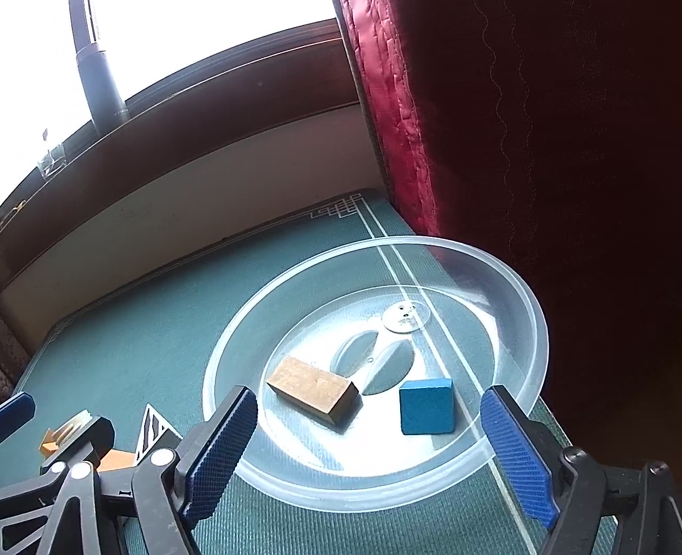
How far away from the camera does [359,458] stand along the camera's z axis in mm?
163

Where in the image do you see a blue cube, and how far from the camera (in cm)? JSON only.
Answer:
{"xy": [426, 407], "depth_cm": 16.4}

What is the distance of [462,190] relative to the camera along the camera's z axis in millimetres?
261

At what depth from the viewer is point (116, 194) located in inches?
18.02

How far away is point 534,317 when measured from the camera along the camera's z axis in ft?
0.54

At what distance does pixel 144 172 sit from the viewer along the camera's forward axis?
45.1 centimetres

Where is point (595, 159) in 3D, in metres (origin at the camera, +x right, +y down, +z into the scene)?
(0.246, -0.124, 0.233)

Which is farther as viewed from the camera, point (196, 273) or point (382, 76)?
point (196, 273)

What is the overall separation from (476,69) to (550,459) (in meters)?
0.26

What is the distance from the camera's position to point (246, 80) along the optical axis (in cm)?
41.0

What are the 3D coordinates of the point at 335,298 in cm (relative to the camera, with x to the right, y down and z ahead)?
(-0.5, 1.9, 29.5)

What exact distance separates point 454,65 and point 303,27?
17.47 inches

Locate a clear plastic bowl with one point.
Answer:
(533,351)

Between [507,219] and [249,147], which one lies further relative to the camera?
[249,147]

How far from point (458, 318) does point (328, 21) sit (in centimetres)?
59.4

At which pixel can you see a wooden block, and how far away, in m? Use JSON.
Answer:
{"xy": [311, 389], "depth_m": 0.197}

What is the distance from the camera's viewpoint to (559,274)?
299mm

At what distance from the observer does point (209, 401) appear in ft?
0.62

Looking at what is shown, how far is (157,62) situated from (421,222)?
603 millimetres

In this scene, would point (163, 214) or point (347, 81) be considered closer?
point (347, 81)
